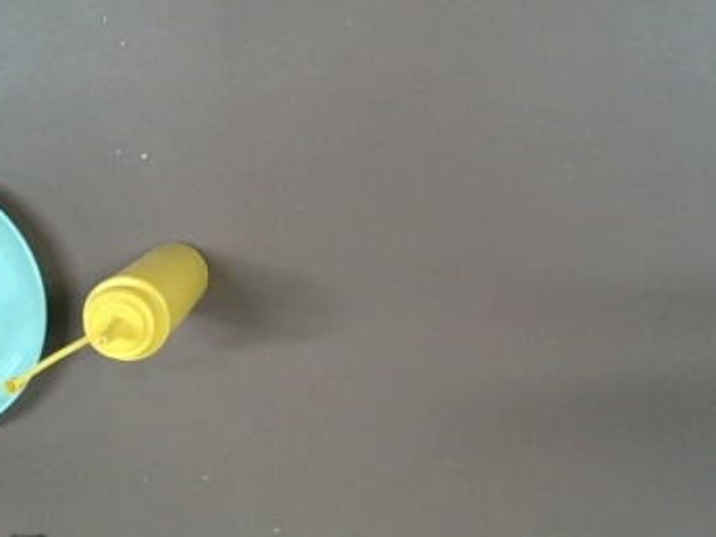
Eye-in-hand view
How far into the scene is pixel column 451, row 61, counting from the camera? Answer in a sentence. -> I'd say 54.5 centimetres.
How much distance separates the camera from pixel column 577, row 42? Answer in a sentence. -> I'd say 54.2 centimetres.
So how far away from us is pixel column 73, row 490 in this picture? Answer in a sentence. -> The depth is 60.2 centimetres.
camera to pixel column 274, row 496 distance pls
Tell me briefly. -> About 60.2 centimetres.
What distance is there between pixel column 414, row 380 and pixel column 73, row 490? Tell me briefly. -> About 27.1 centimetres apart.
